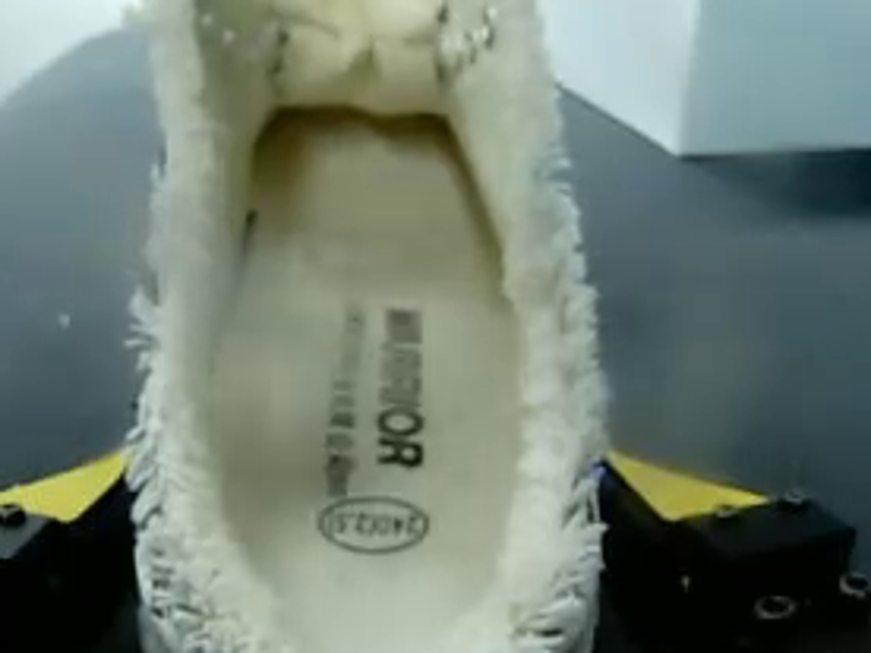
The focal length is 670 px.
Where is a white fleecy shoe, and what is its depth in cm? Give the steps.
Pixel: (367, 436)
Opposite edges: (146, 326), (594, 326)
Size in the image = 594 - 146 = 448 px
True size ≈ 7.6 cm
Depth = focal length × true size / size in the image = 670 × 7.6 / 448 = 11.4 cm
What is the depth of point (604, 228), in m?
0.246
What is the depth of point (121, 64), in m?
0.498
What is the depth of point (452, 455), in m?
0.117
